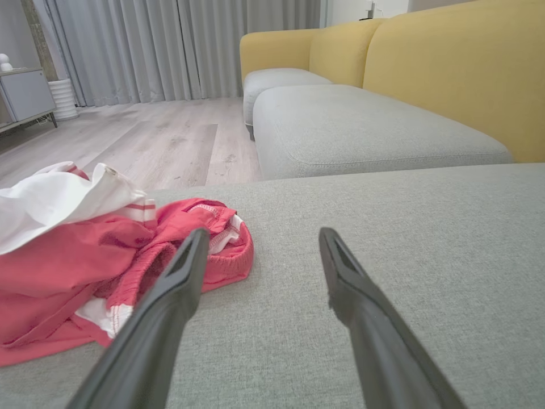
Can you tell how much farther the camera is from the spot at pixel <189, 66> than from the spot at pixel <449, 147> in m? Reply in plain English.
About 2.69 metres.

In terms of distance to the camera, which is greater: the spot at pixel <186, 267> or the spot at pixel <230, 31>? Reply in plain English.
The spot at pixel <230, 31>.

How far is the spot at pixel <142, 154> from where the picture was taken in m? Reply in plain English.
Maybe 1.71 metres.

